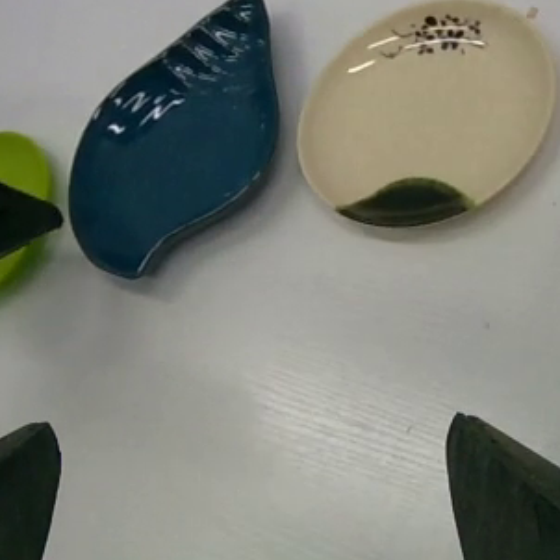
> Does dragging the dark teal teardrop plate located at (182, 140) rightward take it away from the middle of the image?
No.
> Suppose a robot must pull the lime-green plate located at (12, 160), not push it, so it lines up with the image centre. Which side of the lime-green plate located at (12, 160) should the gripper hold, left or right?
Right.
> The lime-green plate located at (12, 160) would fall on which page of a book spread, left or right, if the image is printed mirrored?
Right.
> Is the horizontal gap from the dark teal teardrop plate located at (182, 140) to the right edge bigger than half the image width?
Yes.
